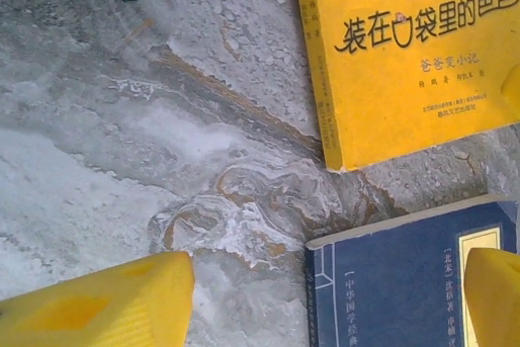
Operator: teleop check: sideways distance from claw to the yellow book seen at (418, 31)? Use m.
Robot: right 0.045 m
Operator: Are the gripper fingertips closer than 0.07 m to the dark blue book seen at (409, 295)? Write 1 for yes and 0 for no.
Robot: 0
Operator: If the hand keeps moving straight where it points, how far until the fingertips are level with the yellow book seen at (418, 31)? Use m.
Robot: around 0.119 m
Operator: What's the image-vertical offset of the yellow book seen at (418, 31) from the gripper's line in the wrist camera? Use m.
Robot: up 0.028 m
